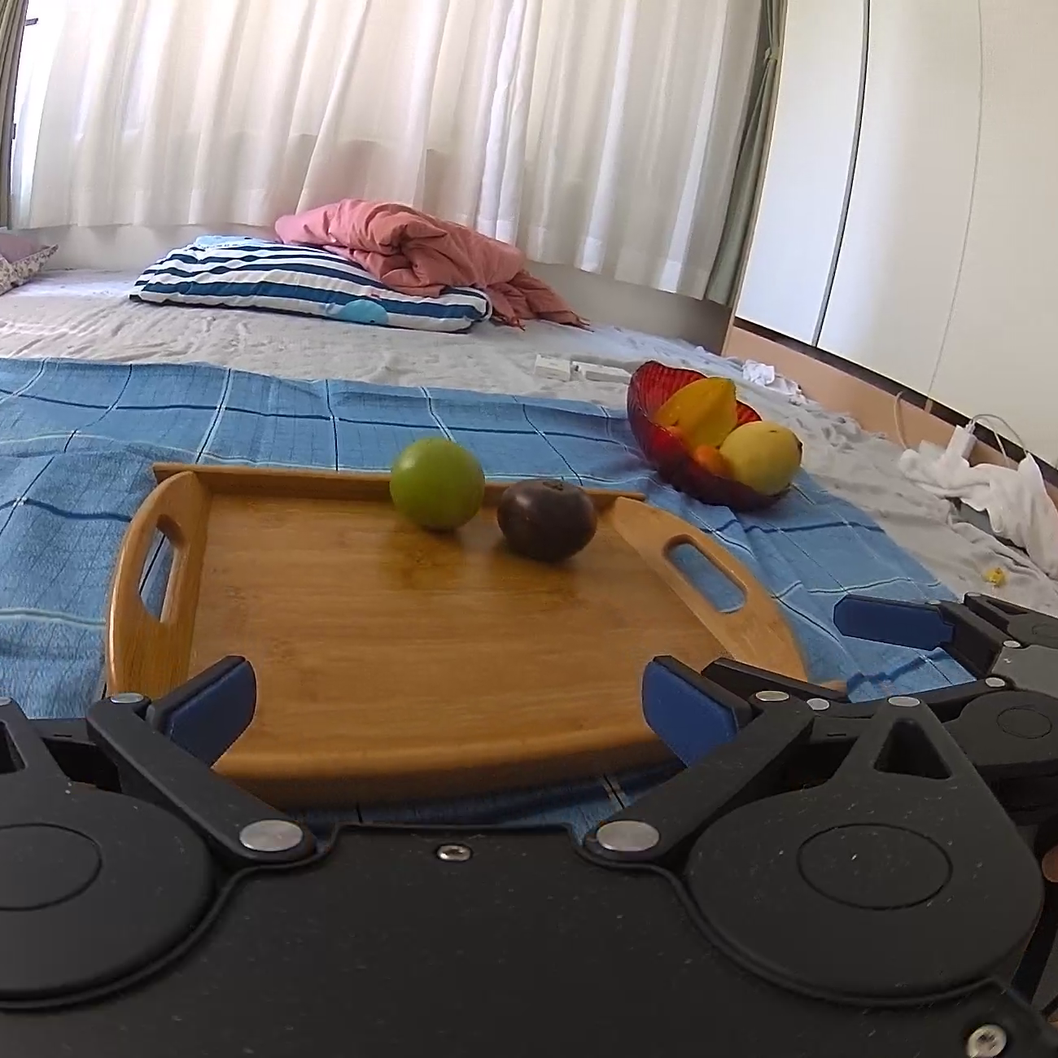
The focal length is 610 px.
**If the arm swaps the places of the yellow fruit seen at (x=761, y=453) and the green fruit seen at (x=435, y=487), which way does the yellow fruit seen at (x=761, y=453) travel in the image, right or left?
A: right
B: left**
B

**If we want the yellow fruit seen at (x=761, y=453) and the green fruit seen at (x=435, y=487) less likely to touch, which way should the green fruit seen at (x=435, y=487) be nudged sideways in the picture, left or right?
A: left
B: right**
A

